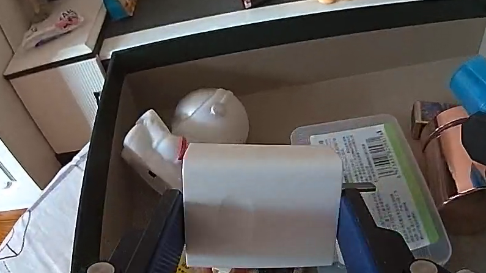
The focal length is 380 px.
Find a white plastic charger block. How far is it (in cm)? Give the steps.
Pixel: (258, 205)
Endpoints: (184, 205), (338, 207)
Size in the image = sqrt((338 - 184)^2 + (207 - 205)^2) = 154 px
Real size: about 4.6 cm
Distance = focal length * real size / size in the image = 380 * 4.6 / 154 = 11.4 cm
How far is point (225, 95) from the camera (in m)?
0.200
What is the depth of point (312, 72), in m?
0.256
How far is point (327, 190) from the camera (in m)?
0.108
